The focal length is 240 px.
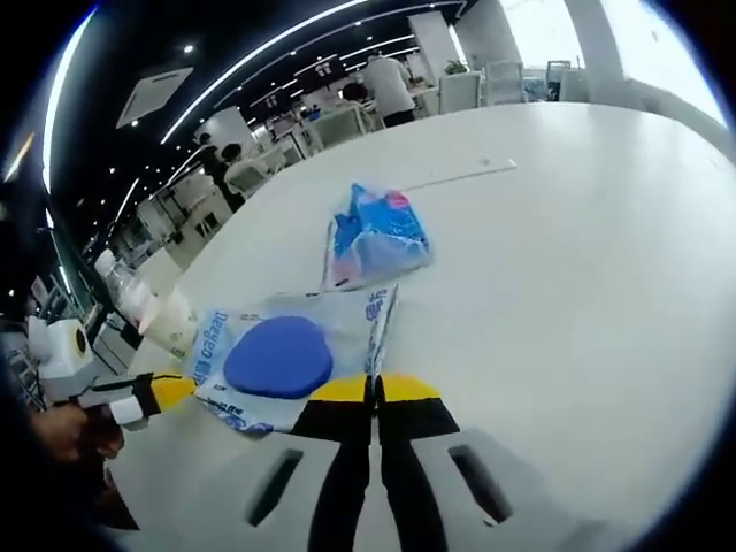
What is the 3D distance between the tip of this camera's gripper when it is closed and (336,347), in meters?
0.053

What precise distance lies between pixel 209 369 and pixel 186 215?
5941mm

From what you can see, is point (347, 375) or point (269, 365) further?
point (269, 365)

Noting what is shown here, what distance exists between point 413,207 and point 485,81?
2.112 metres

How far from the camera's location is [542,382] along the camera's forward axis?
102 mm

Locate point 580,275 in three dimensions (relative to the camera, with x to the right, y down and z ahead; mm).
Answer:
(157, 3, 134)

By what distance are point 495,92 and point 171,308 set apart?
241.4 cm

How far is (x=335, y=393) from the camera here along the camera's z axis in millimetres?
90

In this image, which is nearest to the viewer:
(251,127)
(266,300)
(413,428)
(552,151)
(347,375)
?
(413,428)

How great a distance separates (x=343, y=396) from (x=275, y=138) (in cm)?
383.8

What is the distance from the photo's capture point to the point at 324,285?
0.780 ft

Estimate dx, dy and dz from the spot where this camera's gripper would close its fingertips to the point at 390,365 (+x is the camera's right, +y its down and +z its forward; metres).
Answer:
(0.001, 0.007, 0.024)

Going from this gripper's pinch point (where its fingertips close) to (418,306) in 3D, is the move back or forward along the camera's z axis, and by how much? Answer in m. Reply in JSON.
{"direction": "forward", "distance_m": 0.052}

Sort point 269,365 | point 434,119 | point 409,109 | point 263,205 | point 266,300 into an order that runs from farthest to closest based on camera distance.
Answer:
1. point 409,109
2. point 434,119
3. point 263,205
4. point 266,300
5. point 269,365

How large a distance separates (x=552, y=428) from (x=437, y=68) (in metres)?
5.576

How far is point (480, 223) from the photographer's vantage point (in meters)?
0.220

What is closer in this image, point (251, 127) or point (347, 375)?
point (347, 375)

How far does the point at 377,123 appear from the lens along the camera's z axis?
2.253 meters

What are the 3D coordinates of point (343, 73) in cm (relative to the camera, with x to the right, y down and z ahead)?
(-34.8, -237.7, 218.5)

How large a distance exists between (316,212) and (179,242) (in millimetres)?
5949

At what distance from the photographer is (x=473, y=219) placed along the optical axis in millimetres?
230

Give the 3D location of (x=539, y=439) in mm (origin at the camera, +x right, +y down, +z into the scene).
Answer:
(87, 87, 80)

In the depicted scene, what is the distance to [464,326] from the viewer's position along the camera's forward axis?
5.99 inches

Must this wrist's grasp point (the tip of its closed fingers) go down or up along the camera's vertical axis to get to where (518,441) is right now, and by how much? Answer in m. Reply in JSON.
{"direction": "down", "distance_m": 0.033}

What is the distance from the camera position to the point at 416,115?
8.009 feet

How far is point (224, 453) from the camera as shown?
129 mm

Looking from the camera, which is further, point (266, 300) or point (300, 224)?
point (300, 224)
